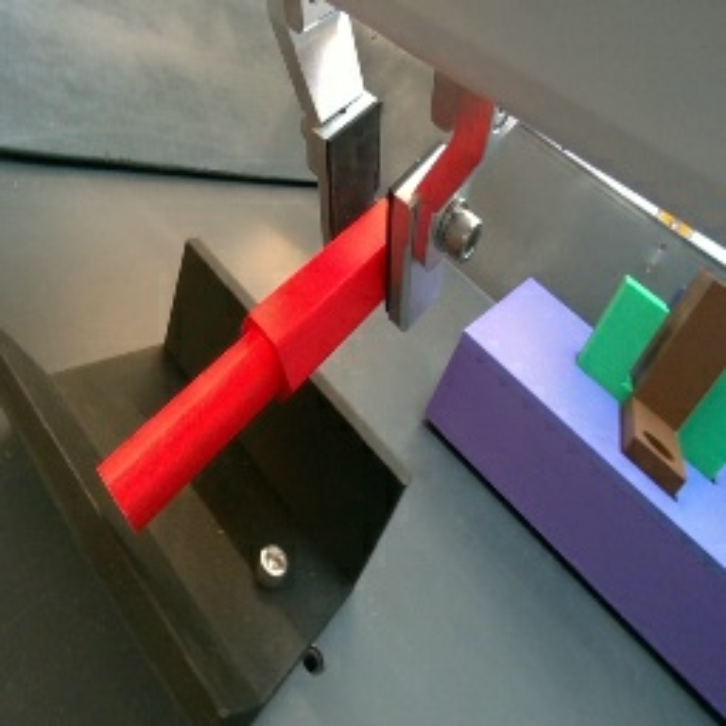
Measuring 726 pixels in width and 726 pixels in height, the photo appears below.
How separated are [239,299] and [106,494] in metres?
0.07

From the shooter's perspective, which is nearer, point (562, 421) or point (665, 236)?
point (562, 421)

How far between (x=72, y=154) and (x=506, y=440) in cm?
29.9

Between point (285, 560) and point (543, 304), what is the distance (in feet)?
1.05

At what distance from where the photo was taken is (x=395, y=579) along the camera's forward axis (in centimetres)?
18.8

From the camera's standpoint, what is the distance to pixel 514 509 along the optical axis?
0.872ft

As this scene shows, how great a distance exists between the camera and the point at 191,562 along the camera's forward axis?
14.3 cm

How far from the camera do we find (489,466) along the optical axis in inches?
10.30

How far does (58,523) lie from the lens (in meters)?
0.14

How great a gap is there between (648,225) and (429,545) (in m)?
0.41

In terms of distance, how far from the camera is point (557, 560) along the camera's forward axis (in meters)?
0.25

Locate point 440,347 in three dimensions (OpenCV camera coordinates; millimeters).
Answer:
(72, -10, 372)

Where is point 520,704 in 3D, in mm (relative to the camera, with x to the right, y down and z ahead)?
(66, 103, 176)

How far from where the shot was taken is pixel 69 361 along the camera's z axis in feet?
0.60

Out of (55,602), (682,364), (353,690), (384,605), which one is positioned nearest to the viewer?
(55,602)

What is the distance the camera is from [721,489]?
290 mm

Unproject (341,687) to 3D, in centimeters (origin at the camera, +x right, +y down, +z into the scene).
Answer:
(-0.4, 8.2, 14.7)

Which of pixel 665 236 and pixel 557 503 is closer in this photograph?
pixel 557 503

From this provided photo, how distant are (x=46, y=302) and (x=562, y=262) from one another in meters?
0.49

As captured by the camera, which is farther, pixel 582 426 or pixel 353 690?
pixel 582 426

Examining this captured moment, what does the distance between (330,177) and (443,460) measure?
0.17 m

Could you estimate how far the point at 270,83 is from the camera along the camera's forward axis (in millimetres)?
449

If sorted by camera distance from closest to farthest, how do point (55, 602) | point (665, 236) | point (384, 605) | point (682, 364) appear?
point (55, 602)
point (384, 605)
point (682, 364)
point (665, 236)
